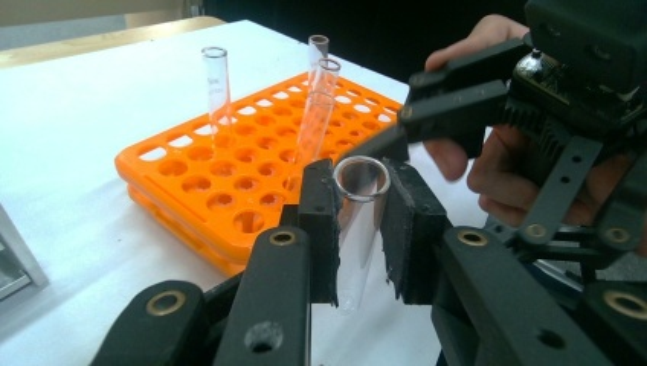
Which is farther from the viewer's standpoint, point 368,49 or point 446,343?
point 368,49

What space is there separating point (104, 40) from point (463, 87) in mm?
545

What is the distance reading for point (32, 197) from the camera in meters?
0.238

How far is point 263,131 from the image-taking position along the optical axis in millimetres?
263

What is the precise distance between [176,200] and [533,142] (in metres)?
0.193

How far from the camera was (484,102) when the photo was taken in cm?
15.0

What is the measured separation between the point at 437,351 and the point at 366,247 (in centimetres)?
14.8

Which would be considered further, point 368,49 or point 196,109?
point 368,49

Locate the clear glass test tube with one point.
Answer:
[357,220]

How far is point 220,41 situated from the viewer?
510 millimetres

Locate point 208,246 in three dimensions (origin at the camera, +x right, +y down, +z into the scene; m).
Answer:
(-0.066, 0.036, 0.190)

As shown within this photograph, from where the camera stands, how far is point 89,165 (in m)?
0.271

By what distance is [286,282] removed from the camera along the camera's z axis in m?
0.060

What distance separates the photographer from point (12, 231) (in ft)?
0.543

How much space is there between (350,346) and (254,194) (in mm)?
110

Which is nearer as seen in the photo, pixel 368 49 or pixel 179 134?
pixel 179 134

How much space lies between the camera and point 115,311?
18.9cm

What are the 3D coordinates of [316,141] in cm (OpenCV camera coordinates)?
(-0.4, -2.4, 19.0)
